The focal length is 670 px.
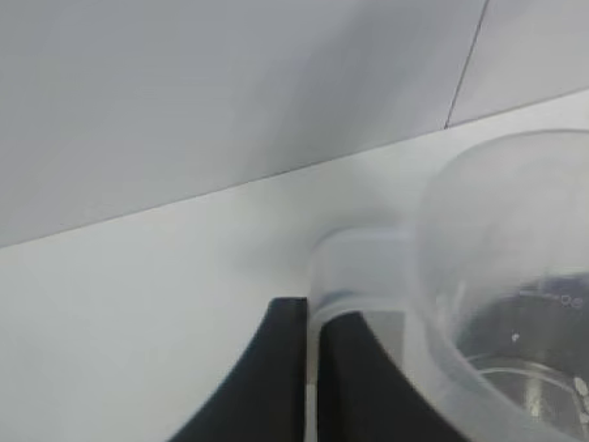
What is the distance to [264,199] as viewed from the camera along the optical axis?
1.556 feet

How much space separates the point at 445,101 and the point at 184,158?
21.2 cm

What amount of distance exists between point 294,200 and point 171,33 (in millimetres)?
148

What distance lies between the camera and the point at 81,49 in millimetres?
363

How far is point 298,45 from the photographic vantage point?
427 mm

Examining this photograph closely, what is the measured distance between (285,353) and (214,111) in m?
0.354

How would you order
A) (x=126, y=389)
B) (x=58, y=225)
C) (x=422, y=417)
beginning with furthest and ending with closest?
1. (x=58, y=225)
2. (x=126, y=389)
3. (x=422, y=417)

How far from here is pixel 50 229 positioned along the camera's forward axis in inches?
17.79

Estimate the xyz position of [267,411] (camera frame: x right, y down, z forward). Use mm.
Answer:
(-3, 23, 83)

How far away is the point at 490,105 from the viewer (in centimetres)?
54.7

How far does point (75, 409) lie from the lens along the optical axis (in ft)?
1.200

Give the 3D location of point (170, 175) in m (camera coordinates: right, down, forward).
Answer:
(-0.084, -0.031, 0.459)

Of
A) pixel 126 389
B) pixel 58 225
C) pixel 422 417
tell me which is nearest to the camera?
pixel 422 417

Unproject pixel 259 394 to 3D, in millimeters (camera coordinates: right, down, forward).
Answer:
(-4, 22, 88)

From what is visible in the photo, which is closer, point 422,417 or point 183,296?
point 422,417

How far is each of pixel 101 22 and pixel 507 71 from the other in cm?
32.3

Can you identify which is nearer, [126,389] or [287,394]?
[287,394]

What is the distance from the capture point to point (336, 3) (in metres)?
0.417

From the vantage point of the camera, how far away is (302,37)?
1.389 ft

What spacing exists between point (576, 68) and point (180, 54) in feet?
1.146

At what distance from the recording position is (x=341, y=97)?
47.6 centimetres

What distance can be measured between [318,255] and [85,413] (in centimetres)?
16.1

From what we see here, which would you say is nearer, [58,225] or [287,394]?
[287,394]
